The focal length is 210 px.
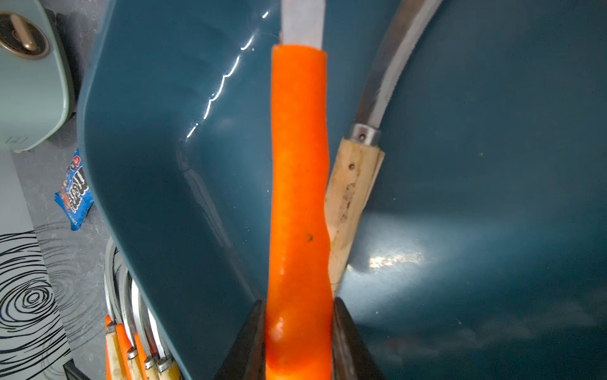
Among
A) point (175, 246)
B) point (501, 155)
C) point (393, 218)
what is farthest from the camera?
point (175, 246)

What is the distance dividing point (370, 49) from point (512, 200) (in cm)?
9.7

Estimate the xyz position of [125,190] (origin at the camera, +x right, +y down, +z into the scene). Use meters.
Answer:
(-0.120, 0.001, 0.148)

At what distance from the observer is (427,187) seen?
11.4 cm

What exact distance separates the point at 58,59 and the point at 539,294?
43.7cm

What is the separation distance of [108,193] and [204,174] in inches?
2.45

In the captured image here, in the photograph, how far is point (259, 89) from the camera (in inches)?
5.71

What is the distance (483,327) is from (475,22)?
0.14 metres

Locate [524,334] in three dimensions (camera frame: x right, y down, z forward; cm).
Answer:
(11.0, 6.5, 10.2)

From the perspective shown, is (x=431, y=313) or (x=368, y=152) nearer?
(x=368, y=152)

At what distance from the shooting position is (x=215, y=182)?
0.18 m

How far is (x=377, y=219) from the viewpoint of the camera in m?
0.13

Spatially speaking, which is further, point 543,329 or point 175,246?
point 175,246

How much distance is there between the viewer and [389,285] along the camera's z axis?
133 millimetres

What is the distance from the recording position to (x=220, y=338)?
0.15 m

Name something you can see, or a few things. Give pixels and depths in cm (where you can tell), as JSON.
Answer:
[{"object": "small sickle", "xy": [299, 165]}, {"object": "wooden-handled sickle", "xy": [352, 184], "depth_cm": 10.9}]

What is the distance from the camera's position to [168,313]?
0.445 ft

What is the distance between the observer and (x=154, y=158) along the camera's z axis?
0.16 m
